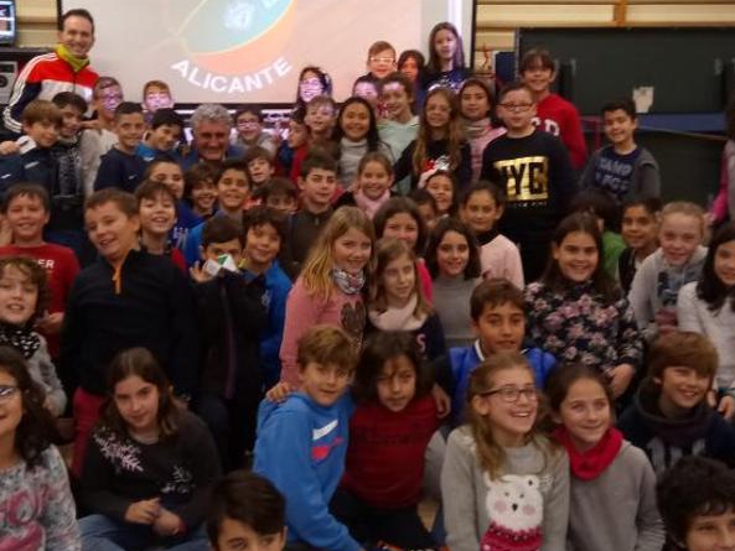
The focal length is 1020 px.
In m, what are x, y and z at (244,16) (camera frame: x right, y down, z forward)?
(-0.81, -1.70, 6.66)

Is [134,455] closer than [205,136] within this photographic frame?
Yes

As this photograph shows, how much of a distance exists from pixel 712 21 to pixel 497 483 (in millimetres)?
5883

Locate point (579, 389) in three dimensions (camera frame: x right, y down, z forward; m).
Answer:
(0.55, 0.30, 2.65)

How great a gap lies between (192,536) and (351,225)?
42.9 inches

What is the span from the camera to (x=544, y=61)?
5.11 m

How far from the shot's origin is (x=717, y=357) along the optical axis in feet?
9.58

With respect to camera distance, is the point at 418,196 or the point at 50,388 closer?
the point at 50,388

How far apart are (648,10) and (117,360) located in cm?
584

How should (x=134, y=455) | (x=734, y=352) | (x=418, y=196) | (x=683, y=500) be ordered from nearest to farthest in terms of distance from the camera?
1. (x=683, y=500)
2. (x=134, y=455)
3. (x=734, y=352)
4. (x=418, y=196)

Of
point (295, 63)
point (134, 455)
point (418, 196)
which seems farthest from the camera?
point (295, 63)

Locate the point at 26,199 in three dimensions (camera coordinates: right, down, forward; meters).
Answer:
(-1.23, -0.27, 3.64)

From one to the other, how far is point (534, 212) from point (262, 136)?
1.96 m

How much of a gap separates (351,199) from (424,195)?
0.37m

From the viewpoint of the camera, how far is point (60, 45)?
18.8 feet

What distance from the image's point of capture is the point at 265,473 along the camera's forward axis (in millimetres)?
2802

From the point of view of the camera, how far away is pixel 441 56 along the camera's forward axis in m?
5.79

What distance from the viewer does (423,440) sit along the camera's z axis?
10.0 ft

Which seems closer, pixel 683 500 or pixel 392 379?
pixel 683 500

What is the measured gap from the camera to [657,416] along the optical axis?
2.91 metres

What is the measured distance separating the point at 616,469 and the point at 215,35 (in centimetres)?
479

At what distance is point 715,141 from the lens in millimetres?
6997

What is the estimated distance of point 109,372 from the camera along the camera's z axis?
283cm
